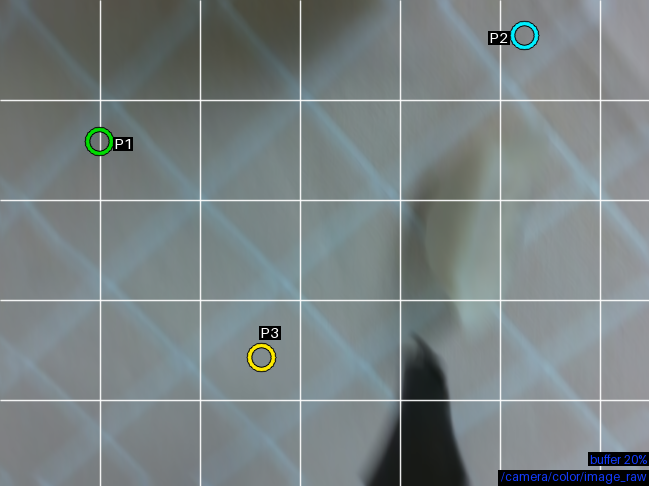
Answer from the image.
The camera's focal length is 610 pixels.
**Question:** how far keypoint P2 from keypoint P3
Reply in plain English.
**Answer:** Measured point to point, keypoint P2 and keypoint P3 are 13.9 centimetres apart.

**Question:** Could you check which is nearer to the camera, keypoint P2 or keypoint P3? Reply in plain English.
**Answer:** Looking at keypoint P2 and keypoint P3, what sits nearer the lens is keypoint P2.

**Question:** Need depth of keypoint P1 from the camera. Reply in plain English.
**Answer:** The depth of keypoint P1 is 21.0 centimetres.

